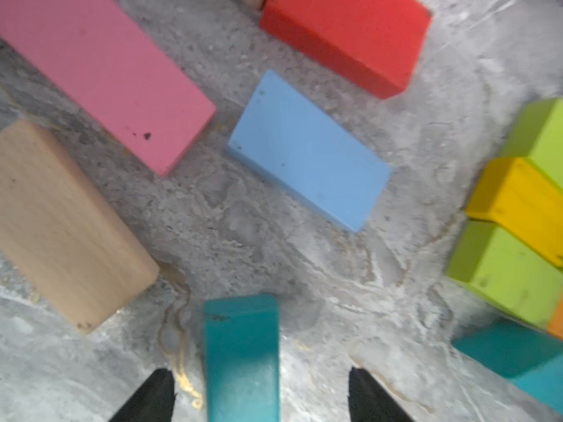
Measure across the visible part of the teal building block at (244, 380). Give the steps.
Actual size ≈ 2.8 cm
Edge pixels: (206, 381), (279, 380)
Size in pixels = √((279 − 206)² + (381 − 380)²) = 73 px
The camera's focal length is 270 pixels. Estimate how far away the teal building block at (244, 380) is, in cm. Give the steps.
Distance = focal length × actual size / size in pixels = 270 × 2.8 / 73 = 10.4 cm
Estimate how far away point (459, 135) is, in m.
0.13
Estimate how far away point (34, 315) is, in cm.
10.0
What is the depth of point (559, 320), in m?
0.14
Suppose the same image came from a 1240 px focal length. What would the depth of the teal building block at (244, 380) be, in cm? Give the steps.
Distance = focal length × actual size / size in pixels = 1240 × 2.8 / 73 = 47.6 cm
